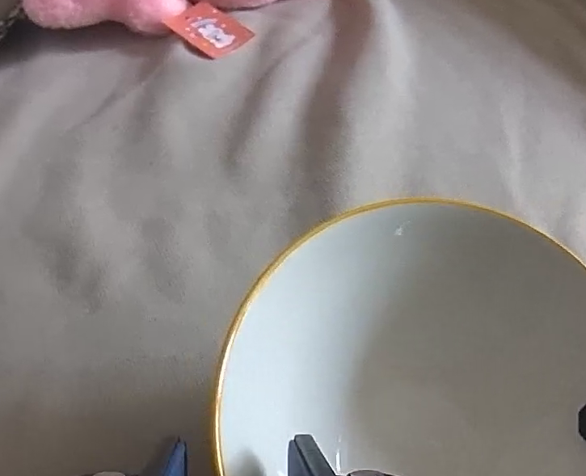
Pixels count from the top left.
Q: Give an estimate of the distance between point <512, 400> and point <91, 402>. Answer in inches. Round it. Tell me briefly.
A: The estimated distance from point <91, 402> to point <512, 400> is 7 in.
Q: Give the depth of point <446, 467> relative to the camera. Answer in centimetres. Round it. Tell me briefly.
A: The distance between the lens and point <446, 467> is 18 cm.
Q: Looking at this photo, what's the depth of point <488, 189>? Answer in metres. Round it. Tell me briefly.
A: In camera coordinates, point <488, 189> has a depth of 0.33 m.
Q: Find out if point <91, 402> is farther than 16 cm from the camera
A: yes
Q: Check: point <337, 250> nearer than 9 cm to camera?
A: no
